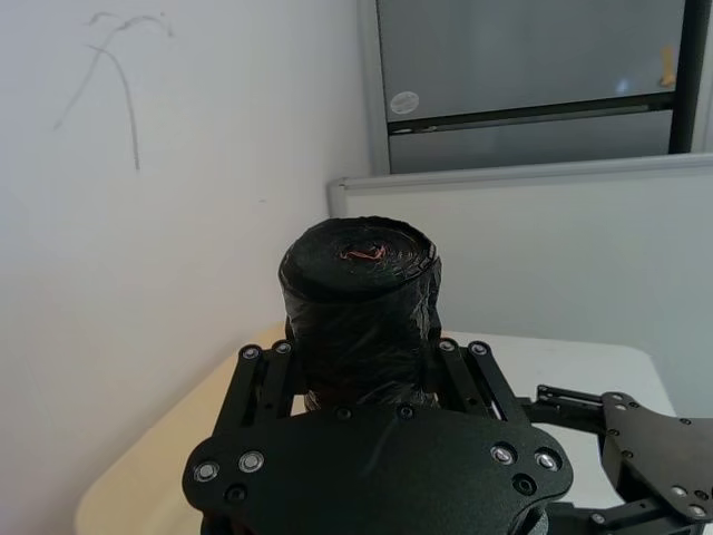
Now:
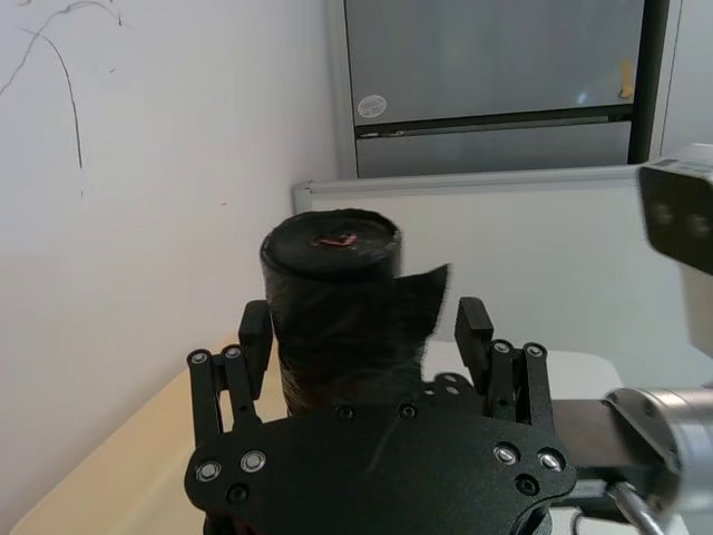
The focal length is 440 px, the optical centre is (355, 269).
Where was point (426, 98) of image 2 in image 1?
[458, 93]
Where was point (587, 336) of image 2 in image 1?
[624, 329]
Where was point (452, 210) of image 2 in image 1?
[485, 203]
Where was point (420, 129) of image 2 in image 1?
[453, 124]
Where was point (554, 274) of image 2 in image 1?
[589, 267]
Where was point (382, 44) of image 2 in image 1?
[414, 40]
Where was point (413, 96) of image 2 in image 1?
[446, 91]
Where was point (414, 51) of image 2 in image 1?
[447, 47]
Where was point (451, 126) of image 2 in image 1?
[484, 120]
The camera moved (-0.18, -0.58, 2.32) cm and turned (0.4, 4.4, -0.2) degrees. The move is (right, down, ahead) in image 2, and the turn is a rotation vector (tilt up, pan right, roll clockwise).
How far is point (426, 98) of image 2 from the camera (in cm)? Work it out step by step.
Same point in image 1: (458, 93)
Lens distortion: small
Without the rotation = (458, 93) rotated by (-0.4, -4.4, 0.2) degrees = (423, 99)
Parallax in x = 423 - 426 = -3 px, too small to triangulate
Estimated depth ~ 114.0 cm
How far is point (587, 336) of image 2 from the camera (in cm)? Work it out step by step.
Same point in image 1: (624, 329)
Lens distortion: small
Without the rotation = (624, 329) rotated by (-0.4, -4.4, 0.2) degrees = (580, 330)
Parallax in x = 580 - 587 = -7 px, too small to triangulate
Estimated depth ~ 81.0 cm
